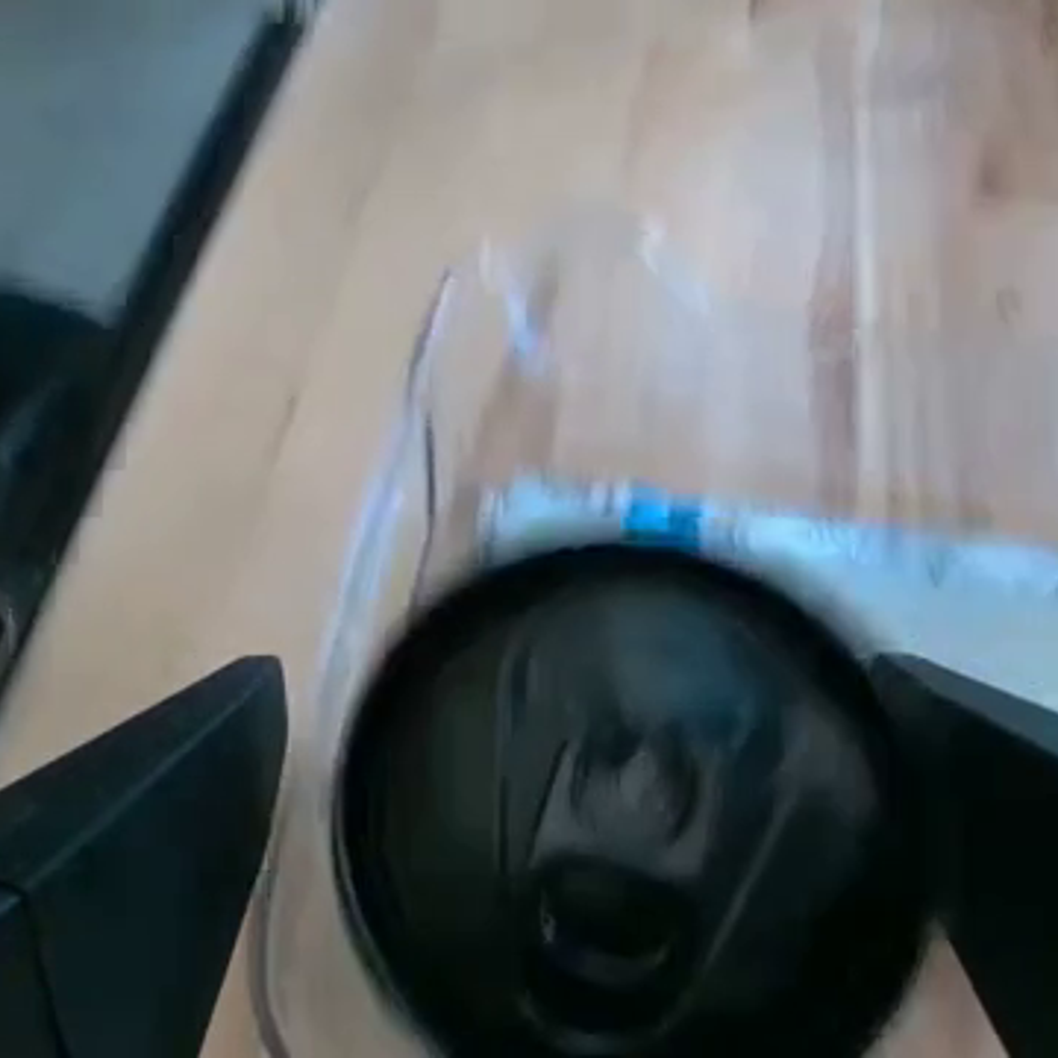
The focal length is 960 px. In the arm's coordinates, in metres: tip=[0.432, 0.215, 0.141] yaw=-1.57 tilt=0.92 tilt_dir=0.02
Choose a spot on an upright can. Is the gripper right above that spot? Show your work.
Upright can: at (624, 792)
Where the gripper would land: (590, 691)
Gap right in the image ≈ 0.002 m
Gap up in the image ≈ -0.015 m
Image right, in the arm's axes = (cos(yaw), sin(yaw)) = (cos(-1.57), sin(-1.57)) = (0.001, -1.000)
Image up, in the arm's axes = (-sin(yaw), cos(yaw)) = (1.000, 0.001)
Move = gap right * image right + gap up * image up = 0.002 * (0.001, -1.000) + (-0.015) * (1.000, 0.001) = (-0.015, -0.002) m
Goal = tip + move = (0.432, 0.215) + (-0.015, -0.002) = (0.417, 0.213) m
Distance to move = sqrt((-0.015)^2 + (-0.002)^2) = 0.015 m
Lined up (within 0.02 m)? 0.015 < 0.02, so yes
